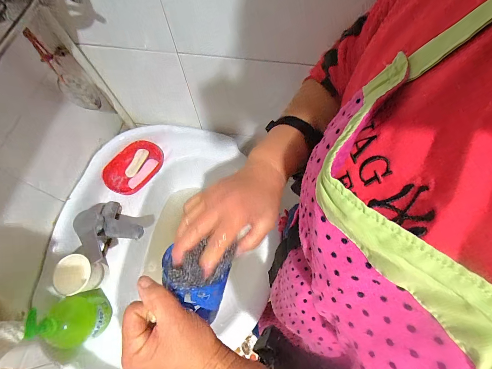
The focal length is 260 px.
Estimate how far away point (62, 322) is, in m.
0.426
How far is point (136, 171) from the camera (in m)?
0.635
